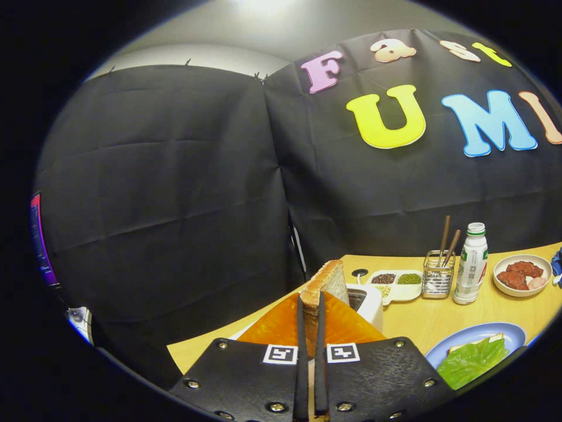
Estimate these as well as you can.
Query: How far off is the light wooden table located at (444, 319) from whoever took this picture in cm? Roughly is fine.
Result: Approx. 21 cm.
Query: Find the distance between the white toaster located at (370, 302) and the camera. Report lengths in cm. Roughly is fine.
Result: Approx. 17 cm.
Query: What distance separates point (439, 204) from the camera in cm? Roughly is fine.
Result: Approx. 51 cm.
